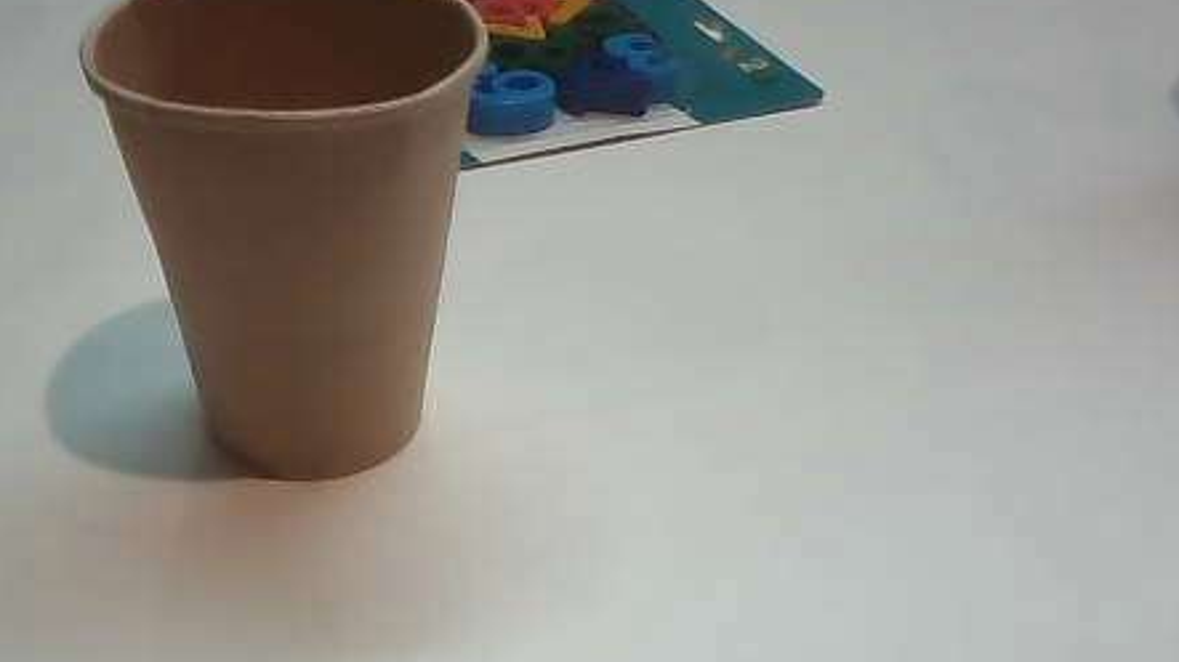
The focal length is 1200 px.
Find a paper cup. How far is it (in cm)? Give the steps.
Position in the image: (291, 288)
Opposite edges: (160, 261), (456, 157)
Size in the image = sqrt((456 - 160)**2 + (261 - 157)**2) = 314 px
True size ~ 6.3 cm
Depth = focal length * true size / size in the image = 1200 * 6.3 / 314 = 24.1 cm
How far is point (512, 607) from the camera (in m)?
0.25
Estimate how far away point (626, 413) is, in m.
0.29
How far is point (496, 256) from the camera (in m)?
0.35
